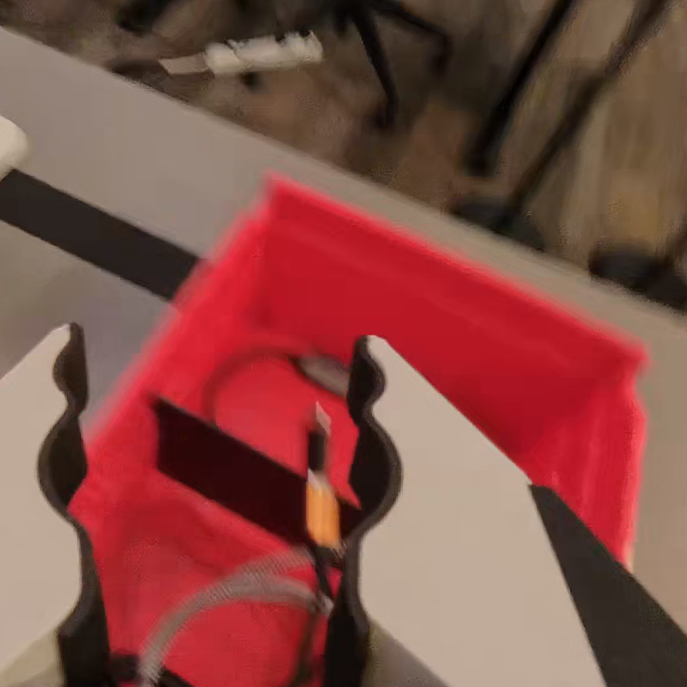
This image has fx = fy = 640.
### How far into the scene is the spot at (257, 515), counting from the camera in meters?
0.32 m

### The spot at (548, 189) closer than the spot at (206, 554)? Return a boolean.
false

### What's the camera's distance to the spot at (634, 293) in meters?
1.72 m

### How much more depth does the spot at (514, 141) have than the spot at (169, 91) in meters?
0.31 m

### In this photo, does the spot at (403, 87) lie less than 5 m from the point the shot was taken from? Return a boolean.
true

